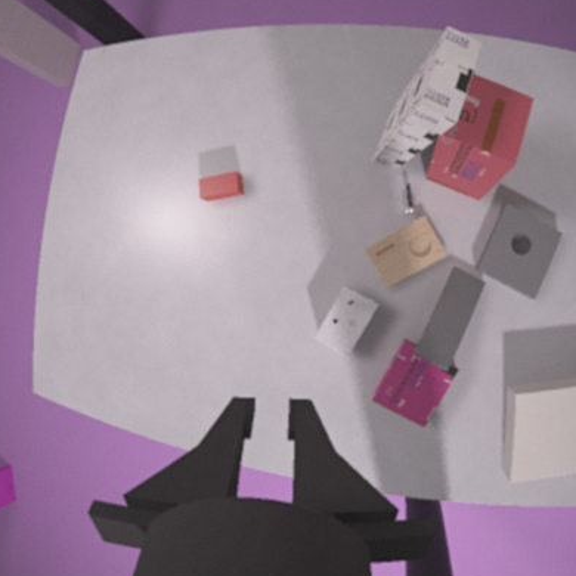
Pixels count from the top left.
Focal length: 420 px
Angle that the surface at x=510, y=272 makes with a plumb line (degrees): 90
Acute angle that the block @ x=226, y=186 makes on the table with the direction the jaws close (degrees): 7
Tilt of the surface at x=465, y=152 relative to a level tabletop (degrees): 90
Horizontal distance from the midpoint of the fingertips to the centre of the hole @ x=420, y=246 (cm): 12
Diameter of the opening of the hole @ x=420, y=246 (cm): 3
